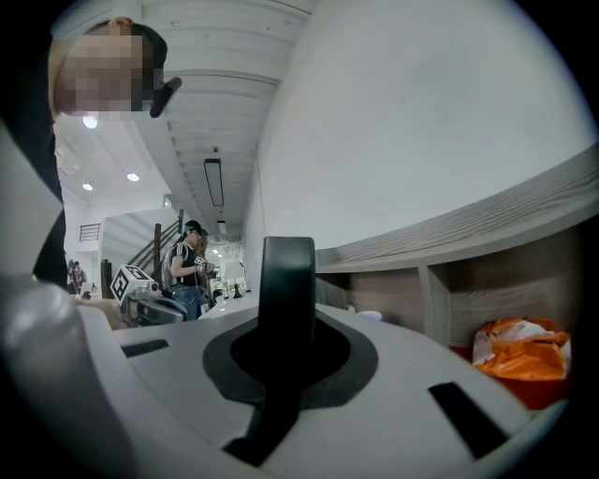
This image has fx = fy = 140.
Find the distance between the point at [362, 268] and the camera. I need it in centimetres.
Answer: 23.1
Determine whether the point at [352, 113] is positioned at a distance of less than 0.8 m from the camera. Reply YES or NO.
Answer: YES
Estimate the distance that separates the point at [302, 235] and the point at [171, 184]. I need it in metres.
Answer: 2.457
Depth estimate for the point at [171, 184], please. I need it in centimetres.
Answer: 174.1
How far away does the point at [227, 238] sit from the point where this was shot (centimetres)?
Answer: 397.7
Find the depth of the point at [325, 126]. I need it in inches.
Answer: 18.5
